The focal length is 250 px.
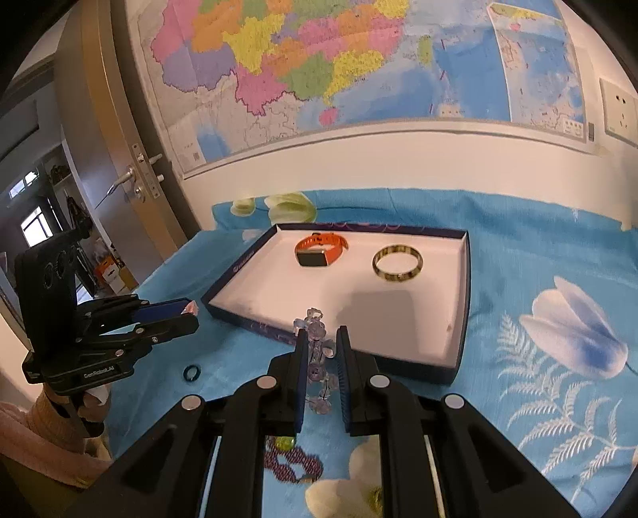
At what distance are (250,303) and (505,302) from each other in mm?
302

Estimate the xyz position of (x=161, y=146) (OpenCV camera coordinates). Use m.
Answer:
(-0.486, -0.398, 0.554)

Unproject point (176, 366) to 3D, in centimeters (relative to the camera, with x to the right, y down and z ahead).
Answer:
(-17.9, 11.3, 25.0)

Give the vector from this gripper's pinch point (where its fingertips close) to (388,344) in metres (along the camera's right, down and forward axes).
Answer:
(0.061, 0.027, 0.082)

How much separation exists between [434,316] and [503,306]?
0.078 m

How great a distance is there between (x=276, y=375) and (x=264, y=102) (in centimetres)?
45.2

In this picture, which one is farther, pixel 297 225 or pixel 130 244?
pixel 130 244

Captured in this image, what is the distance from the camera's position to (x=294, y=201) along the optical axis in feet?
1.510

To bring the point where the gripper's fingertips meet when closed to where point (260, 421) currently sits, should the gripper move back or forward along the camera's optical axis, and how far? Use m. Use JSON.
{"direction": "back", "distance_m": 0.067}

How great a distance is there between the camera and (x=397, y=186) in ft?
1.187

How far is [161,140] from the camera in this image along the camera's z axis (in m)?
0.541

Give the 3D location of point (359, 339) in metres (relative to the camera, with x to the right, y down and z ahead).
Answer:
(0.037, 0.060, 0.225)

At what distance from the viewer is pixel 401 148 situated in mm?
318

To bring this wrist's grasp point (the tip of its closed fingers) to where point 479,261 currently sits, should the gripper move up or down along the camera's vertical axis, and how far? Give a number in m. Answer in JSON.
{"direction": "up", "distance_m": 0.054}

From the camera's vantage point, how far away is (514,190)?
0.261 meters

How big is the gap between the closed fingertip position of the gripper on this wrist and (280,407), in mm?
61

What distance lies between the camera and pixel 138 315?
177 mm

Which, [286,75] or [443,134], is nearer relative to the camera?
[443,134]

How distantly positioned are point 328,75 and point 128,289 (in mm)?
2993

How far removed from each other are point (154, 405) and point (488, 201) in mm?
519

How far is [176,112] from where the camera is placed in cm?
44.6

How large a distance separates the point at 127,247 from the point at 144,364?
2.950 feet

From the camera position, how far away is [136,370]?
25.5cm

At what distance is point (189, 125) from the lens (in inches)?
18.21

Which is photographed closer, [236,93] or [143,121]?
[236,93]

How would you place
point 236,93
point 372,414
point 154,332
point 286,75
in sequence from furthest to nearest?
1. point 236,93
2. point 286,75
3. point 154,332
4. point 372,414

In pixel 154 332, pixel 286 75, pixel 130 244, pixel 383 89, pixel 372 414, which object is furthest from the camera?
pixel 130 244
